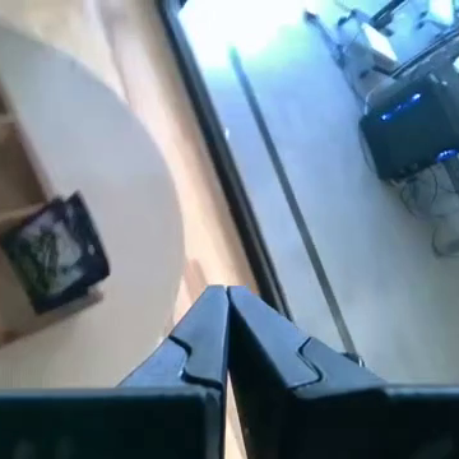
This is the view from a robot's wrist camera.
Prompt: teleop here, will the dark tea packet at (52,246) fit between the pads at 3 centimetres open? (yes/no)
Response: no

